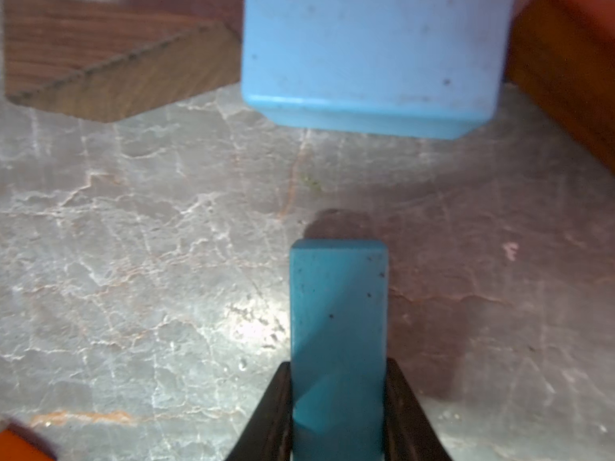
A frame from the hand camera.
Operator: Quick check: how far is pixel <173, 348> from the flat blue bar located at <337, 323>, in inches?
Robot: 2.9
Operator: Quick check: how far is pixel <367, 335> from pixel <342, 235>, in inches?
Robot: 1.2
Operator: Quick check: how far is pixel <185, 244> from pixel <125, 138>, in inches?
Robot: 1.7
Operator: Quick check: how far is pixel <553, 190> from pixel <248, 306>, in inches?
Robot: 4.3
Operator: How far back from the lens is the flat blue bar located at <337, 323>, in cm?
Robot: 8.0
